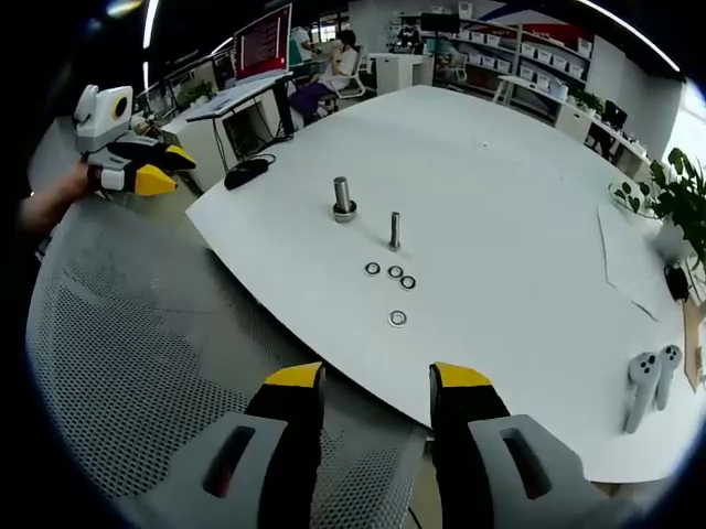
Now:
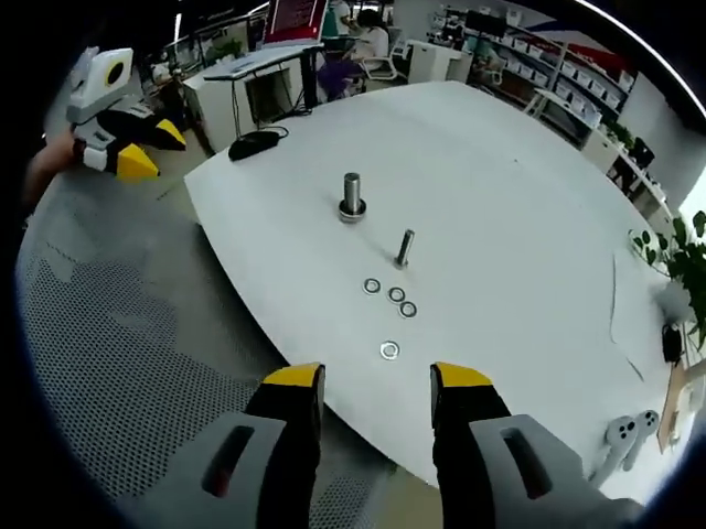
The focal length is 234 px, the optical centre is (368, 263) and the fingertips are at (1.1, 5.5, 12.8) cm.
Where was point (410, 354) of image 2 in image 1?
[416, 319]
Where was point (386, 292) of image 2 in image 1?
[386, 271]
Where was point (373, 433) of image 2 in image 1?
[395, 396]
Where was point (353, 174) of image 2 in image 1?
[340, 178]
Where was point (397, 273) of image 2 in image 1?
[393, 255]
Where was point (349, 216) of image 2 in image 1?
[342, 215]
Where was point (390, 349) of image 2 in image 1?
[397, 317]
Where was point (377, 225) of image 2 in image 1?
[369, 217]
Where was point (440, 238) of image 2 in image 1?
[426, 220]
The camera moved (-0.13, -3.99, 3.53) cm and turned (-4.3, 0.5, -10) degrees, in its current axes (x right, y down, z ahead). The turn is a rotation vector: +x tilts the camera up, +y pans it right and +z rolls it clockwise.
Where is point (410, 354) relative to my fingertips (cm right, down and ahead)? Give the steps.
Same point in image 1: (416, 319)
Lens distortion: too large to triangulate
Depth by eye ≈ 21.8 cm
Right of the camera ≈ 4.2 cm
Down from the camera ≈ 9.1 cm
From the fingertips = (right, down, depth) - fingertips = (4.2, 9.1, 21.8) - (1.1, 5.5, 12.8) = (3.1, 3.6, 9.0) cm
Between the fingers? no
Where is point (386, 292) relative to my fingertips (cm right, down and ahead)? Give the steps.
Same point in image 1: (386, 271)
Lens distortion: small
Corrected for the turn = (386, 271) rotated by (4.3, -0.5, 10) degrees = (384, 256)
Parallax in y = 256 - 292 = -36 px
Pixels from centre = 256 - 263 = -7 px
Depth = (focal length · move down - pixels from centre · move ahead) / parallax = (234 · (-3.99) - (-7) · 3.53) / (-36) = (-933.66 - (-24.71)) / (-36) = -908.95 / (-36) = 25.2 cm
Right of the camera = (x - centre x) · depth / focal length = (386 - 368) · 25.2 / 234 = 1.9 cm
Down from the camera = (y - centre y) · depth / focal length = (292 - 263) · 25.2 / 234 = 3.1 cm
From the fingertips = (right, down, depth) - fingertips = (1.9, 3.1, 25.2) - (1.1, 5.5, 12.8) = (0.8, -2.4, 12.4) cm
Between the fingers? no
